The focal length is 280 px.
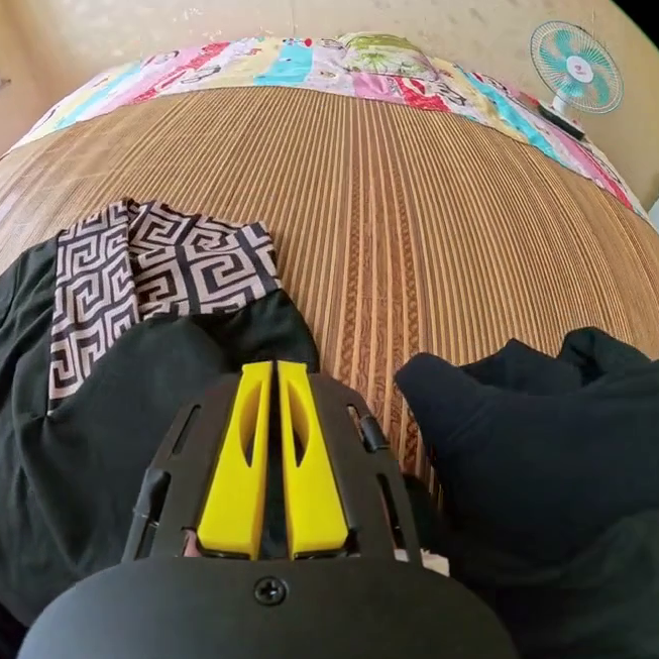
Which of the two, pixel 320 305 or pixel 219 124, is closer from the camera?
pixel 320 305

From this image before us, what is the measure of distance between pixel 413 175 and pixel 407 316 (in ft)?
0.806

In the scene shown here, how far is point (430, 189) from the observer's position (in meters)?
0.367

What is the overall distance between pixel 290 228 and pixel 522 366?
247 millimetres

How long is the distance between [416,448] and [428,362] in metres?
0.067

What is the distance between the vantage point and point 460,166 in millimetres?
419

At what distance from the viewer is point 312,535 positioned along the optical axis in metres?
0.054

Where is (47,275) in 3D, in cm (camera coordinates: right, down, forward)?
(-30.4, -7.7, 21.1)

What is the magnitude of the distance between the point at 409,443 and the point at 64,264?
386 mm

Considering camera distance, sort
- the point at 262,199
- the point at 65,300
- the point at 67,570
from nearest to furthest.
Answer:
the point at 67,570
the point at 65,300
the point at 262,199

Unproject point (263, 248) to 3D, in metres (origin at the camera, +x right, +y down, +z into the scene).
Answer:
(-0.059, -0.077, 0.260)

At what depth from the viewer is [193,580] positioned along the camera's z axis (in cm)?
3.4

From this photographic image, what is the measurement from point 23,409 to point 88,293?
5.00 inches

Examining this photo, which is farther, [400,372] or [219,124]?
[219,124]

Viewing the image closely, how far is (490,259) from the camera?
316 millimetres

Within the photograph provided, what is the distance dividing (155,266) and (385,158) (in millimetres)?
352

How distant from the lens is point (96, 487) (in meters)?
0.138

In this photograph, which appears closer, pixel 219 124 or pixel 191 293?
pixel 191 293

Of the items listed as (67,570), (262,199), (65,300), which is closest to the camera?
(67,570)

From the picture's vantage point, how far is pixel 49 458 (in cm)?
13.2

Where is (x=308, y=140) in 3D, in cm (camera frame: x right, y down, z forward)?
(-1.9, -29.5, 39.8)

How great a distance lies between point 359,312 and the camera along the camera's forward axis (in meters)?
0.254

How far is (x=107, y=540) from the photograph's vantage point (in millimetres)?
123
